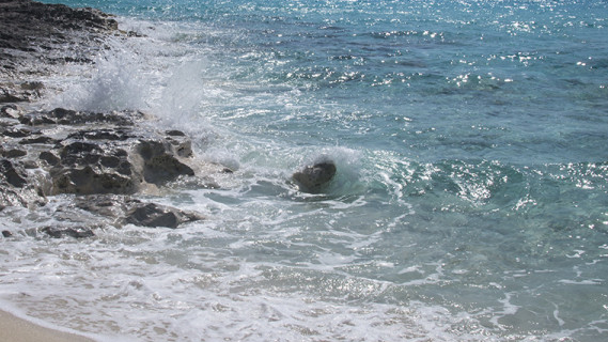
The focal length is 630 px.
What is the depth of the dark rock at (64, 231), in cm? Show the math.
Edge pixels: (42, 231), (93, 232)
Actual span ≈ 35.4 cm
Apparent span = √((93 − 42)² + (232 − 231)²) = 51 px
Distance from the camera = focal length × actual span / apparent span = 630 × 35.4 / 51 = 437.3 cm
